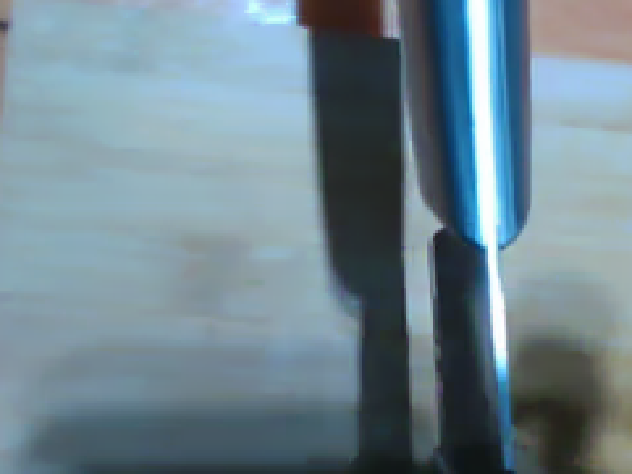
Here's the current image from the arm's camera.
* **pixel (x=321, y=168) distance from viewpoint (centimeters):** 29.1
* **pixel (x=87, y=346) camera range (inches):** 11.2
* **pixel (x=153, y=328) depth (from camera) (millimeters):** 287
